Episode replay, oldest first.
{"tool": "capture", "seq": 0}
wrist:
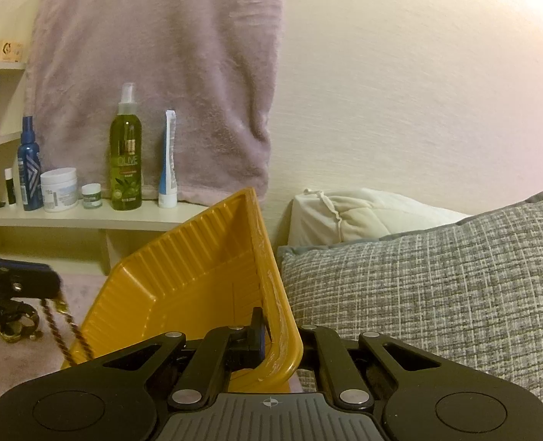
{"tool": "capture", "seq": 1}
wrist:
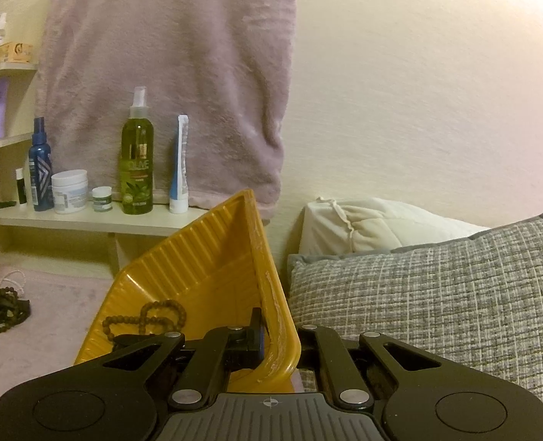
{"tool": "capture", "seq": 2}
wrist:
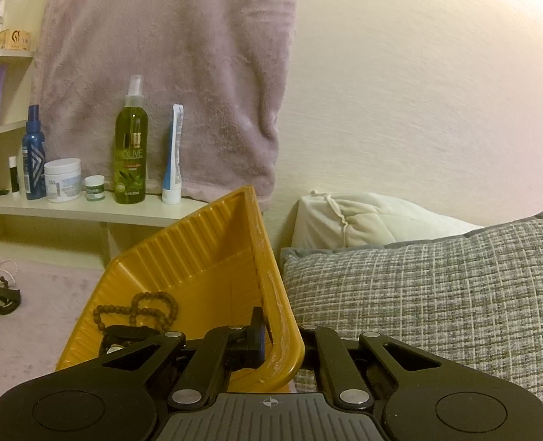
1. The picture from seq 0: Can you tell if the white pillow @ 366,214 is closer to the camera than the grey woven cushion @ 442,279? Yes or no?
no
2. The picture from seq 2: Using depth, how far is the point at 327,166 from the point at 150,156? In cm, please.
approx. 27.2 cm
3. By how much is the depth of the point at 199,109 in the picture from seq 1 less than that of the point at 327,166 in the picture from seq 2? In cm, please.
9.1 cm
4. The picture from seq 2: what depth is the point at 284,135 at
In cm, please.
approx. 43.1 cm
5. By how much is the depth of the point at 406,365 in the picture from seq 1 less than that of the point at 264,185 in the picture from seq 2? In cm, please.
34.4 cm
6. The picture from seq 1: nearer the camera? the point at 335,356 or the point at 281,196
the point at 335,356
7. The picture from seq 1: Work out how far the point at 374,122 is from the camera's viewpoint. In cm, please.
approx. 43.0 cm
